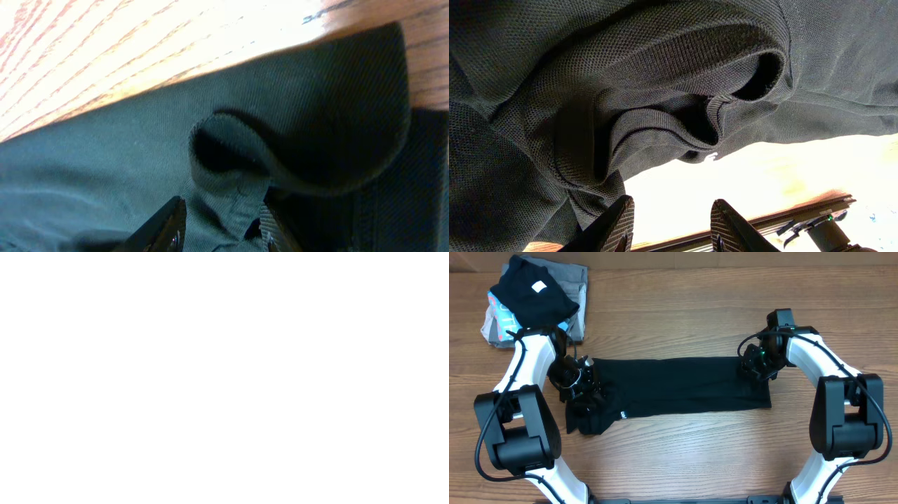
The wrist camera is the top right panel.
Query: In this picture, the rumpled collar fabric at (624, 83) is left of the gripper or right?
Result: Left
